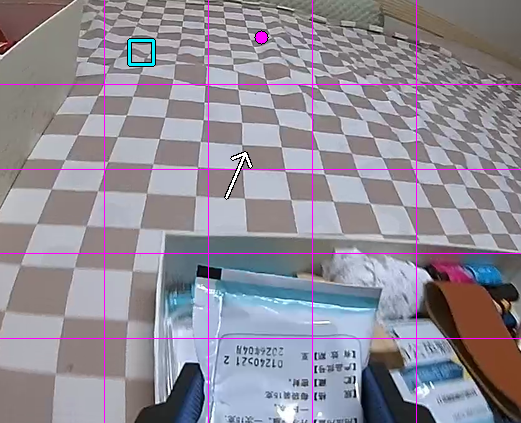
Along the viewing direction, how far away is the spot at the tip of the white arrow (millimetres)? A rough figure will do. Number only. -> 359
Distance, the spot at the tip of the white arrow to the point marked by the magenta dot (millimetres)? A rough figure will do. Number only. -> 368
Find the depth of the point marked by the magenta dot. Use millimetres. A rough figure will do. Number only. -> 626
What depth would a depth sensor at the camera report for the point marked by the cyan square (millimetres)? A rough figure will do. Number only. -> 483
